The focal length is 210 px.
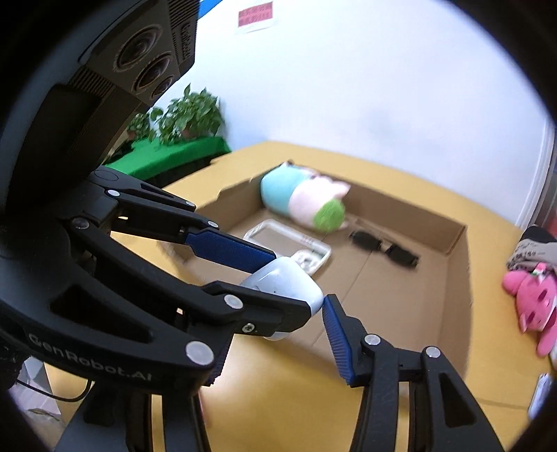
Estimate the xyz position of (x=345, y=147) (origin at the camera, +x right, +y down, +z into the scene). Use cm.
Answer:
(28.8, -40.8, 85.2)

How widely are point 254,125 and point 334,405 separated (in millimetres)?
1200

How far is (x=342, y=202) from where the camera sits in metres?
0.464

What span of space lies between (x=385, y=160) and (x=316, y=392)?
869 millimetres

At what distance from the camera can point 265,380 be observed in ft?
0.703

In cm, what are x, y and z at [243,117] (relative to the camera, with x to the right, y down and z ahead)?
(-20.4, -68.7, 105.1)

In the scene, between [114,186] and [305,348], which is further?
[305,348]

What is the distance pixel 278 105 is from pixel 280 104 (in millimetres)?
10

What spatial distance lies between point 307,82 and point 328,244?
792 millimetres

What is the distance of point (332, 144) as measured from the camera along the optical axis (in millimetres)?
876

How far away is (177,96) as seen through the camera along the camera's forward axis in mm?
1212

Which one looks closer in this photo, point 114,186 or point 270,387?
point 114,186

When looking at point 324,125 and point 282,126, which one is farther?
point 282,126

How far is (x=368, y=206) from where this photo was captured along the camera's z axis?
43.0 cm

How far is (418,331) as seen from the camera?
0.804 ft

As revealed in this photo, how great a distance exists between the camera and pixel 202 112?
98.2cm

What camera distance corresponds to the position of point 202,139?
1156 millimetres
